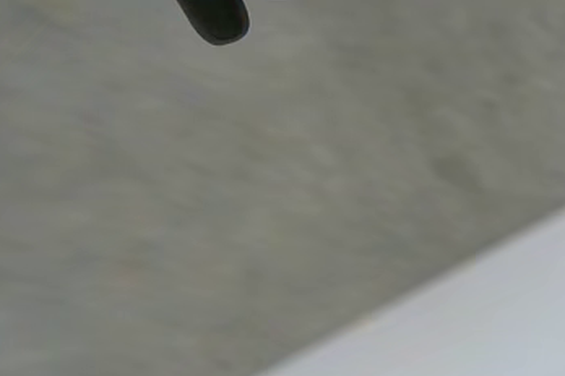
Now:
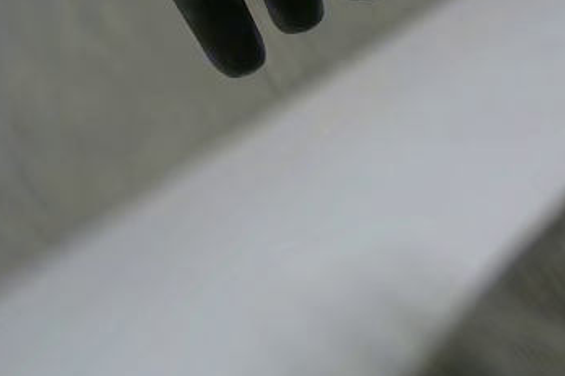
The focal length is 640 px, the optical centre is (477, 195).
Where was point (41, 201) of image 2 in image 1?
[242, 307]
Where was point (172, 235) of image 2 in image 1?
[336, 354]
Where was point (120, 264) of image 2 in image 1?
[291, 372]
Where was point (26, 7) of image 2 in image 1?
[263, 153]
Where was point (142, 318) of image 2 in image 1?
out of view
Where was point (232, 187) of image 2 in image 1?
[392, 317]
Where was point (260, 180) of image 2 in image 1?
[416, 316]
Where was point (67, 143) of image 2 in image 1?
[270, 262]
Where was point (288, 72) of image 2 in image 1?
[455, 218]
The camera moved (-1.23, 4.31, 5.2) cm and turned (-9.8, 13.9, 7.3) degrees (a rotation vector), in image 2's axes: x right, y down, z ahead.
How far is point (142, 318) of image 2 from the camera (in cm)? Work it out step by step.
In image 1: out of view, so can't triangulate
Depth by eye ≈ 45.1 cm
